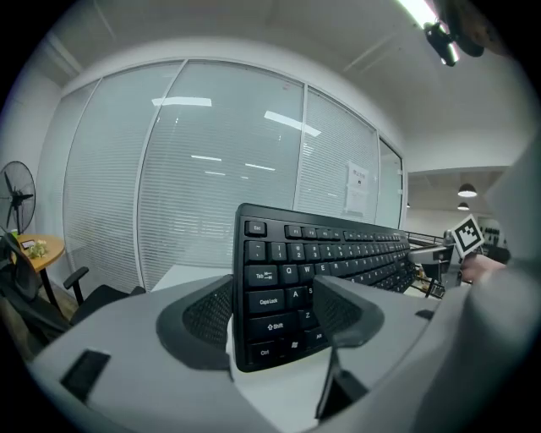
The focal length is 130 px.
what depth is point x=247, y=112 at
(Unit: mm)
It's about 745 millimetres away.

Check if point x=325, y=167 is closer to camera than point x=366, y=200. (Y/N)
Y

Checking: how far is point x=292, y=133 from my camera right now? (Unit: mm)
Looks like 857 millimetres.

